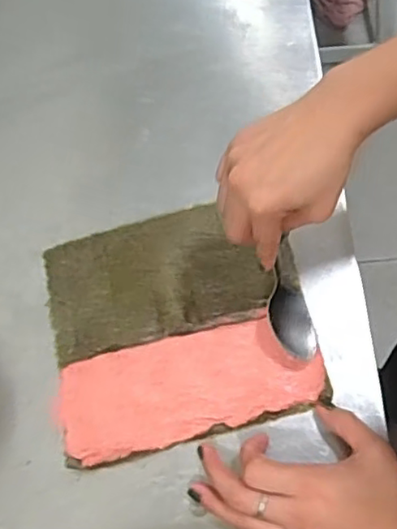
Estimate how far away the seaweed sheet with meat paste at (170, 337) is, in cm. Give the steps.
Edge pixels: (57, 409), (315, 337)
Real size ≈ 21.3 cm
Size in pixels = √((315 − 57)² + (409 − 337)²) = 268 px
Focal length ≈ 600 px
Distance = focal length × real size / size in pixels = 600 × 21.3 / 268 = 47.7 cm
